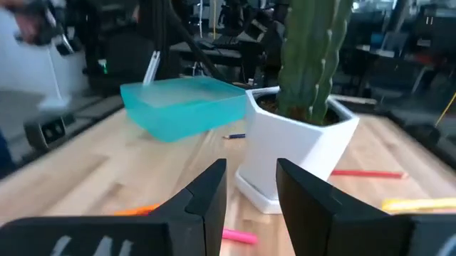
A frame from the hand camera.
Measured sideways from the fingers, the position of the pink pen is 5 millimeters left.
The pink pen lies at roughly 265 millimeters from the camera.
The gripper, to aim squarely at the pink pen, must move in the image down.
